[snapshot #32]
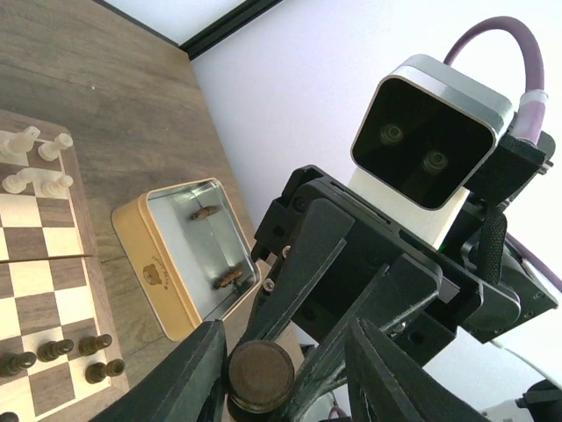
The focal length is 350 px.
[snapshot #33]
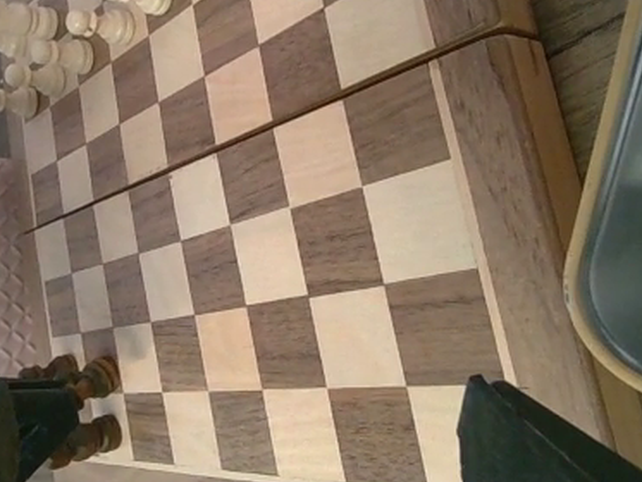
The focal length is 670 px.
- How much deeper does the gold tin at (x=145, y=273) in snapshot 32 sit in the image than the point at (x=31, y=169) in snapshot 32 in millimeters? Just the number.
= 114
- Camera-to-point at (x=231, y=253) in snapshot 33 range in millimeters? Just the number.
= 248
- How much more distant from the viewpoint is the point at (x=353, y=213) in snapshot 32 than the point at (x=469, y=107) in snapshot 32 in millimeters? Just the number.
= 34
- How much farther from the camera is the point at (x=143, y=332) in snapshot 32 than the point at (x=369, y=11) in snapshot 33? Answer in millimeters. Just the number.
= 188
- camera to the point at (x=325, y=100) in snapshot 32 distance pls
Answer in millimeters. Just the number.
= 717
